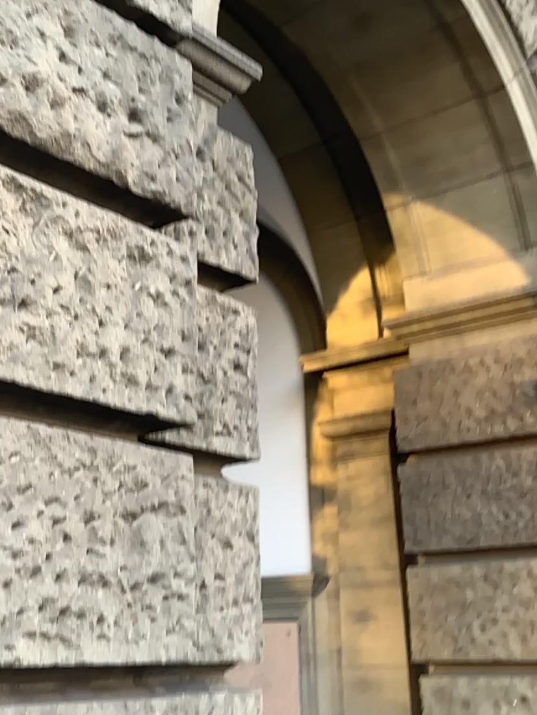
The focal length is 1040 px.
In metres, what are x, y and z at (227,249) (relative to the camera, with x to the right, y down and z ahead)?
(-0.11, -0.30, 2.82)

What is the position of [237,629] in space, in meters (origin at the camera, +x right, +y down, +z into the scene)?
(-0.08, 0.66, 2.58)

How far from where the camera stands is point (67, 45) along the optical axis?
87.7 inches

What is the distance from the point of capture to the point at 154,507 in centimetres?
223

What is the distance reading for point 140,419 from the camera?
2230 millimetres

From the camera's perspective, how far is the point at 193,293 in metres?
2.52

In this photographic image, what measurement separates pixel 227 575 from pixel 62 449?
0.72 m

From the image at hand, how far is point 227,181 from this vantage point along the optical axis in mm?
2905

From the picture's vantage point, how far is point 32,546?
75.8 inches

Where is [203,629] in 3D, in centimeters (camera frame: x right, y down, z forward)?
(-15, 61, 235)

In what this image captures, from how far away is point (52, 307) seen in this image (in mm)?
2058

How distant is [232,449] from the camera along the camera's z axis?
270 cm

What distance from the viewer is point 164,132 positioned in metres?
2.48
